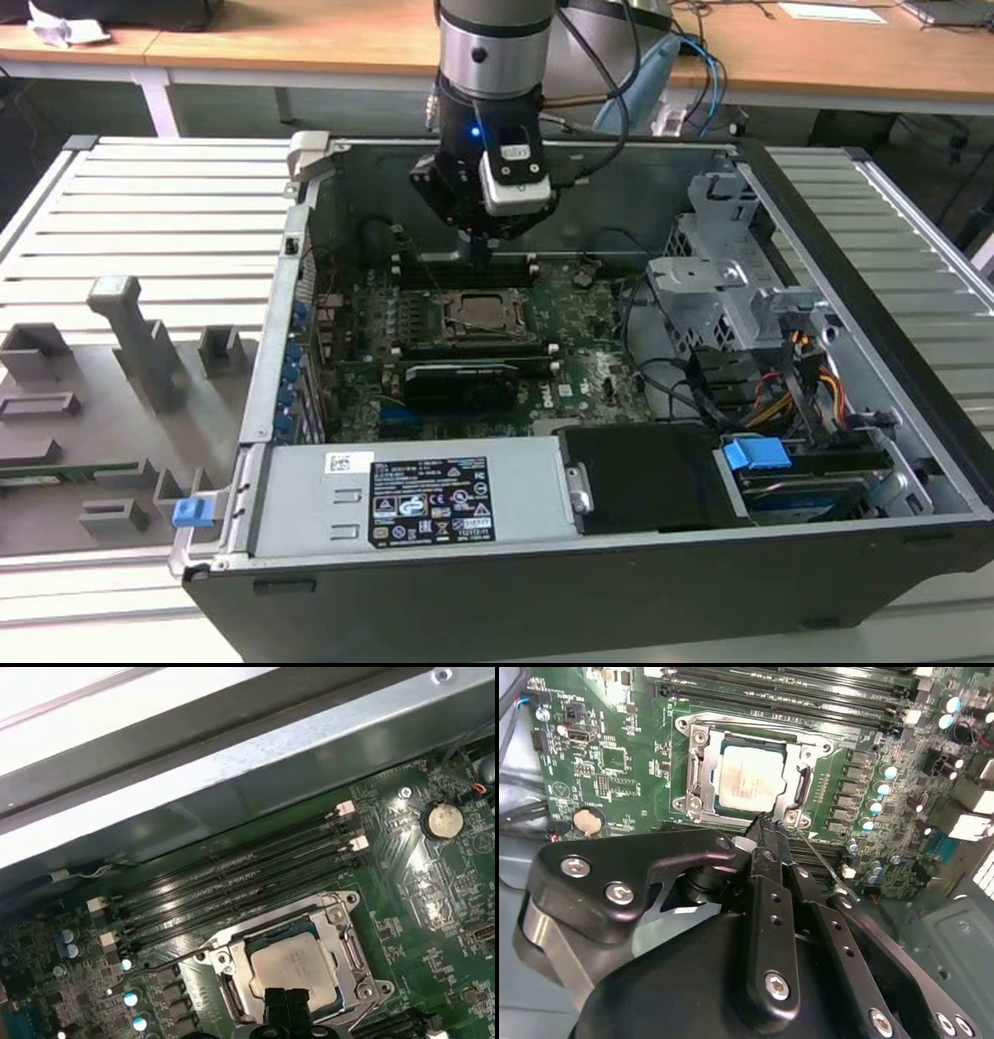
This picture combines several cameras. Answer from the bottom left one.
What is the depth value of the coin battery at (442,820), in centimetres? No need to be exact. 23 cm.
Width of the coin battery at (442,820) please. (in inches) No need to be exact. 1 in.
